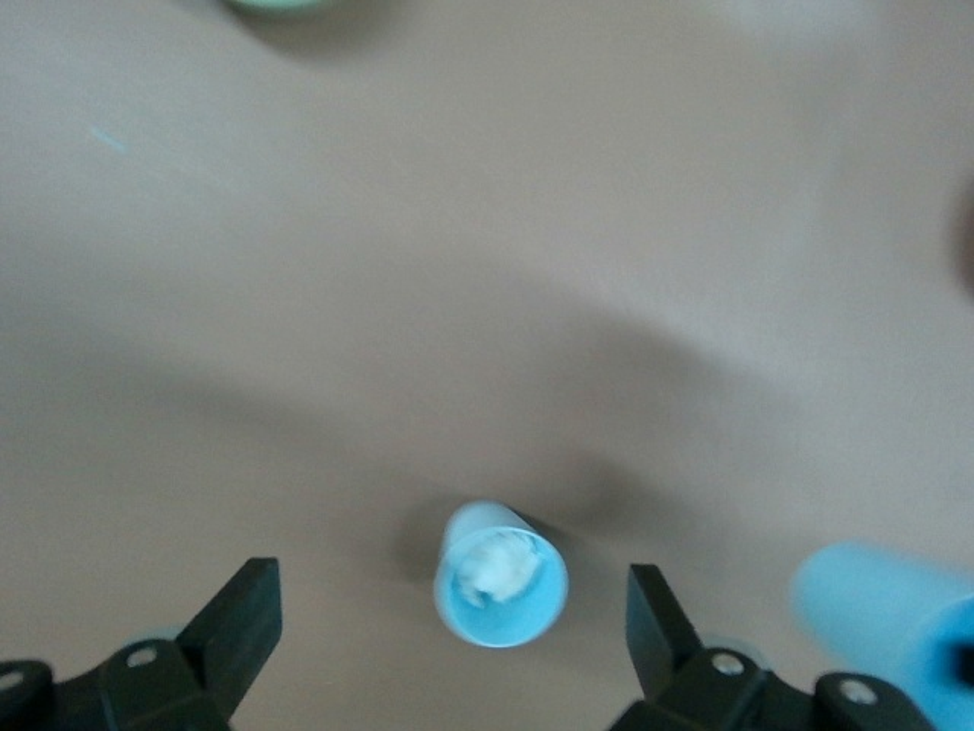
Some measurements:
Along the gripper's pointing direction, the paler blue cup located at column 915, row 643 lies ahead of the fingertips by eight inches.
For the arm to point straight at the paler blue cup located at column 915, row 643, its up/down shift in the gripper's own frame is five inches down.
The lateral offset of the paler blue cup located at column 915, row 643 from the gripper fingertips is eleven inches to the right.
